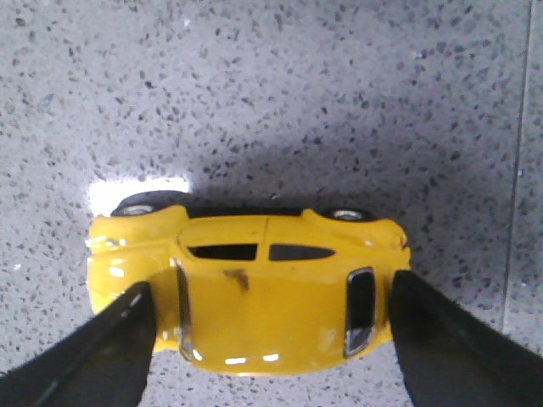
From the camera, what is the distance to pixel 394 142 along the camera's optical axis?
0.449 feet

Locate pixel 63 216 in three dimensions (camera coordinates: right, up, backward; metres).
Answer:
(-0.072, -0.008, -0.147)

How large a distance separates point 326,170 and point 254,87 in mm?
36

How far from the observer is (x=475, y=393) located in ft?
0.24

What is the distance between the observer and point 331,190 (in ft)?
0.46

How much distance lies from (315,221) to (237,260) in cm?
2.7

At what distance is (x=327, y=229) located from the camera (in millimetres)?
122

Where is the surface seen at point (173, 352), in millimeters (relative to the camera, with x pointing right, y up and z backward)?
(-36, -59, -157)

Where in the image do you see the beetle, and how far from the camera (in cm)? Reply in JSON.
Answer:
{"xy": [264, 297], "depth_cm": 11.0}

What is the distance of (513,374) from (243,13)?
0.379 feet

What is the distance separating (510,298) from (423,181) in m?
0.05

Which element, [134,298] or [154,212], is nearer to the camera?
[134,298]

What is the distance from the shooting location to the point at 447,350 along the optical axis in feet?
0.27

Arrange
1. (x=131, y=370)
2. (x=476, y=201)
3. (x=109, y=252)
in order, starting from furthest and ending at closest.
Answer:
(x=476, y=201), (x=109, y=252), (x=131, y=370)

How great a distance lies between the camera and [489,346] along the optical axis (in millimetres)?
76

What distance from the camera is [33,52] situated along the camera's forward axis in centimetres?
13.5

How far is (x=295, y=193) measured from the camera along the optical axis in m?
0.14

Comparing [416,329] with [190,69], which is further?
[190,69]
